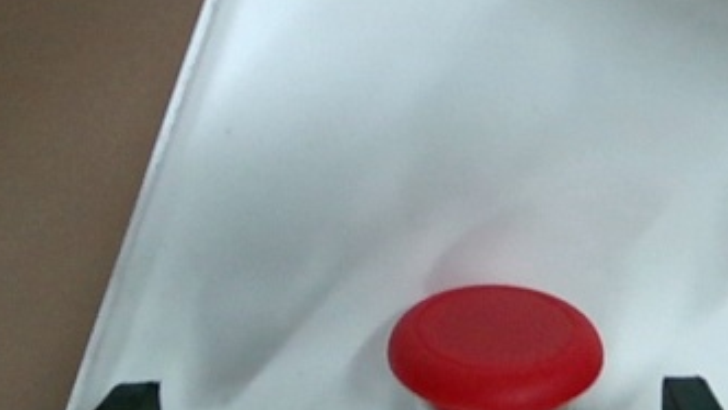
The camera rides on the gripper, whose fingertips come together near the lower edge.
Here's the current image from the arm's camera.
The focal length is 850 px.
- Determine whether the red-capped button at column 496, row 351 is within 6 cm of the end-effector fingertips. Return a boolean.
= True
